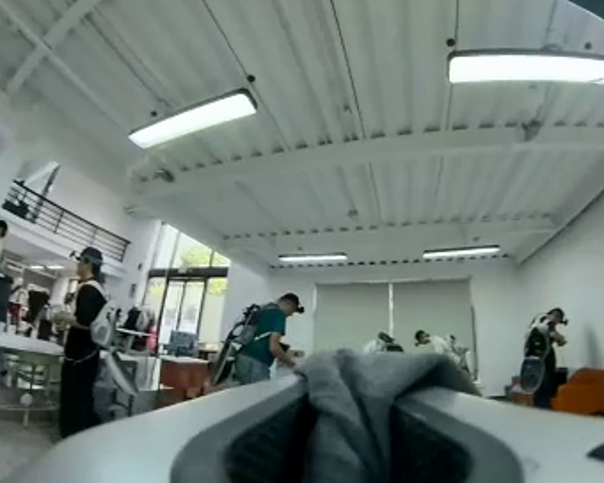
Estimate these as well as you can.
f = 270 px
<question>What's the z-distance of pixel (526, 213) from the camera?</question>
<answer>Approx. 310.6 cm</answer>
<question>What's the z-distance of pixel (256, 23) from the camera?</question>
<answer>Approx. 143.5 cm</answer>
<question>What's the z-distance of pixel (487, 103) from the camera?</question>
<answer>Approx. 169.7 cm</answer>
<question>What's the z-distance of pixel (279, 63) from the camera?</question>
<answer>Approx. 169.5 cm</answer>
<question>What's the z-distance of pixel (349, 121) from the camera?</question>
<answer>Approx. 214.9 cm</answer>
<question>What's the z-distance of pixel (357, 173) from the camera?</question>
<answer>Approx. 282.6 cm</answer>
